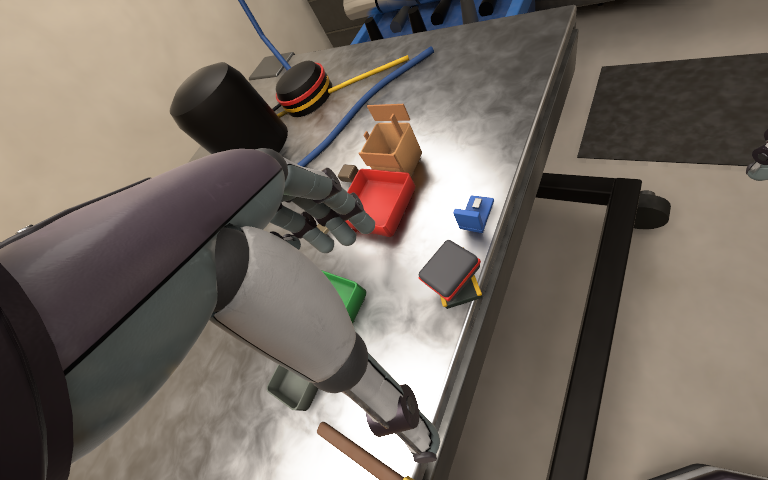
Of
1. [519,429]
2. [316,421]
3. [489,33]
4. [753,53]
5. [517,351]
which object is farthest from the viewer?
[753,53]

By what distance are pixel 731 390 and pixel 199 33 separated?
9.727ft

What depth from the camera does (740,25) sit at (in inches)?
60.43

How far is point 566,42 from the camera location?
2.671 feet

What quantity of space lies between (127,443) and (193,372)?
216 millimetres

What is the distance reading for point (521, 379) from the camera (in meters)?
1.209

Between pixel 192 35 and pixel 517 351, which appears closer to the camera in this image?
pixel 517 351

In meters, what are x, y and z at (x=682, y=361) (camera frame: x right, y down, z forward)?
(1.003, 0.408, 1.048)

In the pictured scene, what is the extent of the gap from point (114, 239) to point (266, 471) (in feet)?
2.277

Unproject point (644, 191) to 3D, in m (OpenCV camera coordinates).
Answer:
(1.034, -0.193, 1.239)

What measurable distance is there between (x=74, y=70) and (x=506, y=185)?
81.70 inches

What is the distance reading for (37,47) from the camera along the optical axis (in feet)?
4.600

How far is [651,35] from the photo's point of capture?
5.641ft

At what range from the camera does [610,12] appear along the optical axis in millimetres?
1922

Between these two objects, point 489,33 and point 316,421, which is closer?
point 316,421

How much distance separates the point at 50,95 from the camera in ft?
4.797

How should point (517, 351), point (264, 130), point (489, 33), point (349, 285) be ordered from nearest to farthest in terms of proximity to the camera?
point (349, 285) → point (489, 33) → point (264, 130) → point (517, 351)

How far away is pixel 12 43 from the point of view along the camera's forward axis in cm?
134.4

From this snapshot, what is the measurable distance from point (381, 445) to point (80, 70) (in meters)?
2.140

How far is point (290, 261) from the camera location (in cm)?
8.6

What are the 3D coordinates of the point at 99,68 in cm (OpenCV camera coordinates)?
(-144.1, -86.8, 158.0)

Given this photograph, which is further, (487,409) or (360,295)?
(487,409)

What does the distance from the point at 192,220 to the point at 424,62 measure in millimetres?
1089
